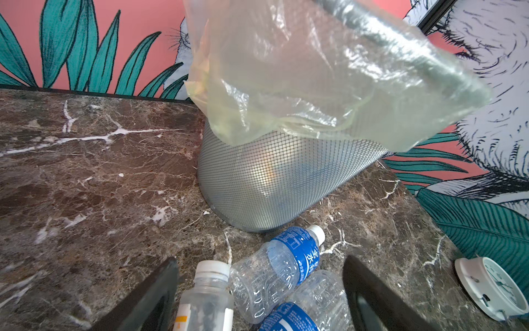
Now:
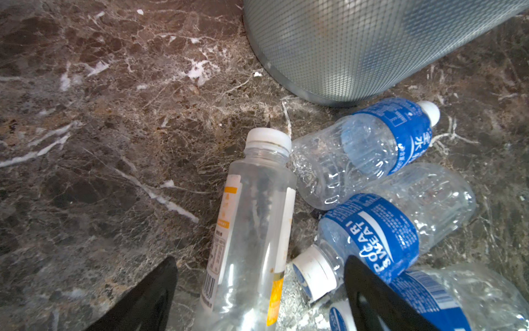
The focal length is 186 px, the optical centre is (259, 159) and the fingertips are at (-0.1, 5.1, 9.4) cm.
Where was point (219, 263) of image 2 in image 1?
out of view
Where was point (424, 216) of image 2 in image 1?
[321, 315]
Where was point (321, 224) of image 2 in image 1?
out of view
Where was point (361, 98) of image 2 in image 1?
[278, 226]
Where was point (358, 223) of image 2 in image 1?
[279, 330]
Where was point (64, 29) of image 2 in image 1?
[54, 191]
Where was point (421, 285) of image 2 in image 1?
out of view
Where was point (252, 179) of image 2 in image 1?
[199, 305]
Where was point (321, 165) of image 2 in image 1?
[251, 284]
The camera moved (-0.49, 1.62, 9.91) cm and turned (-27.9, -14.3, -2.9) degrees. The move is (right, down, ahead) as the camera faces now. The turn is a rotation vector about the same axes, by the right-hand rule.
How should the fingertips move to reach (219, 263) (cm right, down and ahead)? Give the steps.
Match in image 1: out of view, so can't triangulate
Estimated depth ≈ 12.3 cm
Right of the camera ≈ -2.6 cm
Down from the camera ≈ 6.4 cm
Offset = (right, down, depth) − fingertips = (-2.6, 6.4, 12.3) − (-0.1, 5.1, 9.4) = (-2.5, 1.3, 2.9) cm
Between the fingers? no
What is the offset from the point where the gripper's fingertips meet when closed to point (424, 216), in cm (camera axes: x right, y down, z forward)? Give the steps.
Match in image 1: (321, 315)
Lens distortion: small
With the camera's turn undone = (321, 315) rotated by (27.9, 14.3, 2.9) degrees = (351, 210)
Parallax in x = 351 − 424 = -73 px
Pixels from centre = 351 − 259 = 92 px
Depth = (focal length × move right − pixels from centre × move ahead) ÷ parallax = (186 × (-0.49) − 92 × 9.91) ÷ (-73) = (-91.14 − 911.72) ÷ (-73) = -1002.86 ÷ (-73) = 13.7 cm
Right of the camera ≈ 12.3 cm
Down from the camera ≈ 4.0 cm
Offset = (right, down, depth) − fingertips = (12.3, 4.0, 13.7) − (-0.1, 5.1, 9.4) = (12.4, -1.1, 4.3) cm
Between the fingers? no
